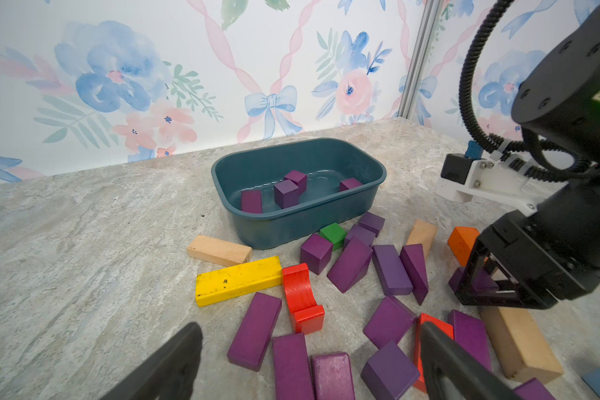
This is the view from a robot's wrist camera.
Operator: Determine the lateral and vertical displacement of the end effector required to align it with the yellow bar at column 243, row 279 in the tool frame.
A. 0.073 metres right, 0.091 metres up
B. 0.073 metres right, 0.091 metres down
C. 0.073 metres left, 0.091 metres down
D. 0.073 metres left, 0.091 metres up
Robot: C.
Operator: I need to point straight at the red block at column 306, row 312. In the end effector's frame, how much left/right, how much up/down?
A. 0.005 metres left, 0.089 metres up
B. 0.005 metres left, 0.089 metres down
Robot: B.
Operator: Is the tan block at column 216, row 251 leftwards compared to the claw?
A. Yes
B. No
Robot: A.
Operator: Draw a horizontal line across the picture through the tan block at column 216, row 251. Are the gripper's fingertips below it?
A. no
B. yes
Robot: B.
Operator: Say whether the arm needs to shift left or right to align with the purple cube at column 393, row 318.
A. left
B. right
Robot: B.
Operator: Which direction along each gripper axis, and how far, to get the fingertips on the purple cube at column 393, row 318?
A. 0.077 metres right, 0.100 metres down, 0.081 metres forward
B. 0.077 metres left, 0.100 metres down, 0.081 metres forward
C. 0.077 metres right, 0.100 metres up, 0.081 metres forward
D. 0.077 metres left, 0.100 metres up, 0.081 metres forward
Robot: A.
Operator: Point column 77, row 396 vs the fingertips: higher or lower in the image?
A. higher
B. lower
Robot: B.
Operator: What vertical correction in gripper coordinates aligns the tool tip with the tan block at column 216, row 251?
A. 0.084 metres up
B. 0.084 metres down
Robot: B.
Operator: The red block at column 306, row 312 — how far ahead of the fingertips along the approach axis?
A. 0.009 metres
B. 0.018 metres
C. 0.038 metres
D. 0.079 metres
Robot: D.
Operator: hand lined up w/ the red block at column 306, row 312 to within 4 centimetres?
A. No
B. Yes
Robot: A.
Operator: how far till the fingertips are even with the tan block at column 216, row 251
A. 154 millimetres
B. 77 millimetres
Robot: A.
